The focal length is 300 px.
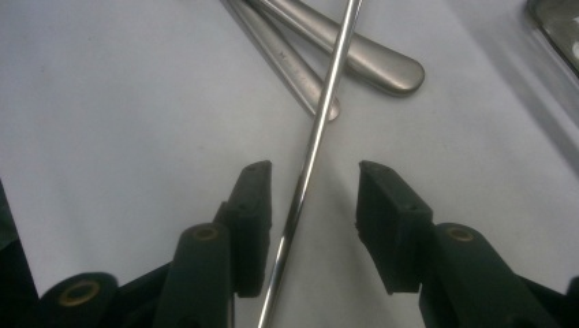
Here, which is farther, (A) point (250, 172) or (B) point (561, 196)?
(B) point (561, 196)

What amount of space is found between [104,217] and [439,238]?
13.1 cm

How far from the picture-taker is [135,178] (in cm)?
13.1

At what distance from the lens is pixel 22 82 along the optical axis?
0.467 ft

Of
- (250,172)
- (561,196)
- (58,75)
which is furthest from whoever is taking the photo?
(58,75)

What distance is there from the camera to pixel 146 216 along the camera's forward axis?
0.420 feet

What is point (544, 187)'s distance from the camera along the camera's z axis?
0.396ft

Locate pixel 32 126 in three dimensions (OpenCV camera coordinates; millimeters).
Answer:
(-121, -18, 138)

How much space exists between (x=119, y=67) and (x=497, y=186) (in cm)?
17.7

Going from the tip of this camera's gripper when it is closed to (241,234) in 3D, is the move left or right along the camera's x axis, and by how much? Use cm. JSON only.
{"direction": "left", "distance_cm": 2.0}

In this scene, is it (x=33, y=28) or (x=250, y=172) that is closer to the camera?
(x=250, y=172)

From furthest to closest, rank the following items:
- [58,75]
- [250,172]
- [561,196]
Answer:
[58,75] > [561,196] > [250,172]

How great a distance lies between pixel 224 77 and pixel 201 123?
2.4 cm

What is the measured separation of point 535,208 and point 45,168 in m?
0.21

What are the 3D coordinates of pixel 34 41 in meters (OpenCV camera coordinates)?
(-0.126, -0.060, 0.146)

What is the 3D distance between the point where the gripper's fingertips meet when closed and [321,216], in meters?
0.02

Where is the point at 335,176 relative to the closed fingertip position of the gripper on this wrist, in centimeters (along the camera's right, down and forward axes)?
(1.1, -0.1, 1.4)

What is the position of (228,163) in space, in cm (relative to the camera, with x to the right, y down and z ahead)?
(-2.6, 0.0, 13.0)

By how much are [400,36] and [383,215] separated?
0.312 ft

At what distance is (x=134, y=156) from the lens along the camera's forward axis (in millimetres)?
133

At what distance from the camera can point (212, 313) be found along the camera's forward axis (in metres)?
0.05

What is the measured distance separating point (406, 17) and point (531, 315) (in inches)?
5.11

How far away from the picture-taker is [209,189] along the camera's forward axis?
128mm

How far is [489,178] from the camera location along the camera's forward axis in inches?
4.83

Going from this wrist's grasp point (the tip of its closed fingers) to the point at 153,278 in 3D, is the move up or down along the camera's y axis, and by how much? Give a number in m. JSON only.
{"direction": "down", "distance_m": 0.018}

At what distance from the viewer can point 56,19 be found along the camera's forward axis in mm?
147

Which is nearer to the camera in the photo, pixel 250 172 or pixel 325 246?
pixel 250 172
